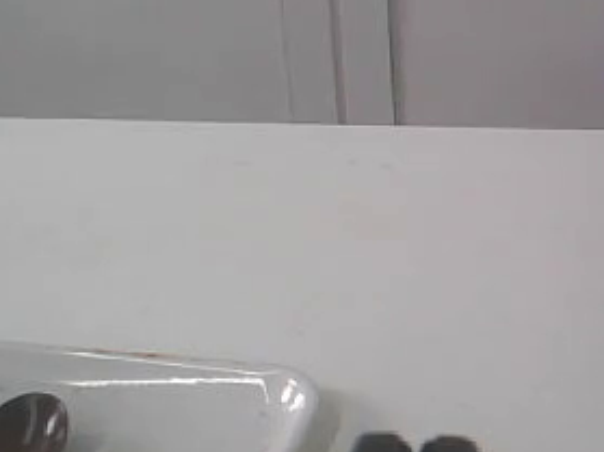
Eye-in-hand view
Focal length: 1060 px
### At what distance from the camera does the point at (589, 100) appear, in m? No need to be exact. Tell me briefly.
From the lens, the point at (589, 100) is about 1.13 meters away.

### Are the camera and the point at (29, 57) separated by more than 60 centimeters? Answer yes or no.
Yes.

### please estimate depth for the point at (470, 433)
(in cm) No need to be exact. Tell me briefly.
Seen from the camera, the point at (470, 433) lies at a depth of 45 centimeters.

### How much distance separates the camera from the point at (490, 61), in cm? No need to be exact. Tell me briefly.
From where the picture was taken, the point at (490, 61) is about 115 centimeters away.

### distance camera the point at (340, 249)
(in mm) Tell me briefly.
The distance from the camera to the point at (340, 249) is 622 millimeters.

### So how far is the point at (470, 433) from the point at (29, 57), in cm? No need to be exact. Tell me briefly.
distance from the point at (470, 433) to the point at (29, 57) is roughly 99 centimeters

